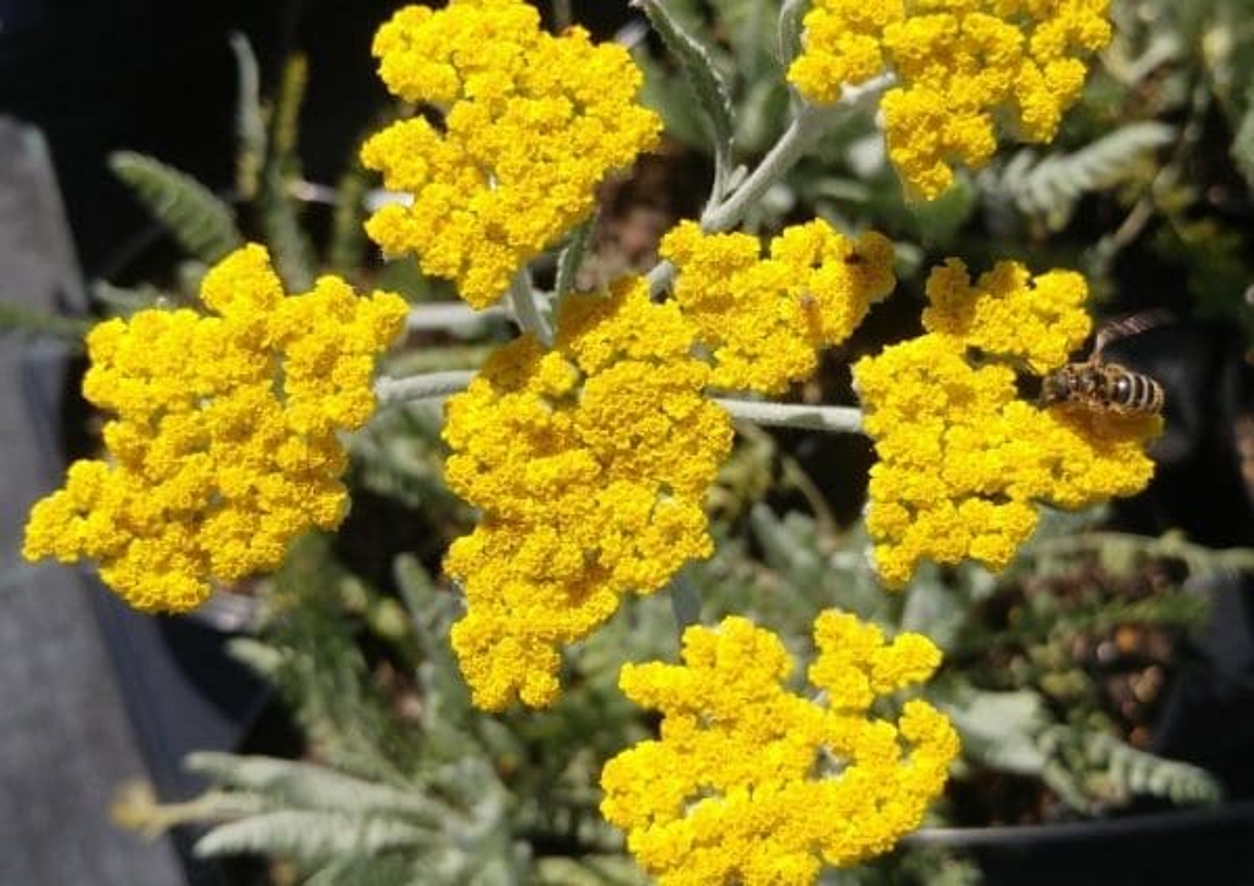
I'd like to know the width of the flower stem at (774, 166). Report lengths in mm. The real-world width of the flower stem at (774, 166) is close to 3 mm.
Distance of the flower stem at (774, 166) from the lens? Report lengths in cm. Looking through the camera, the flower stem at (774, 166) is about 25 cm away.
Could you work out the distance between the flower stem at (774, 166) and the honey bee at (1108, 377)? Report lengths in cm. The actual distance between the flower stem at (774, 166) and the honey bee at (1108, 377) is close to 4 cm.
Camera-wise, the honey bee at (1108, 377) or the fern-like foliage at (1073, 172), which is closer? When the honey bee at (1108, 377) and the fern-like foliage at (1073, 172) are compared by distance to the camera, the closer is the honey bee.
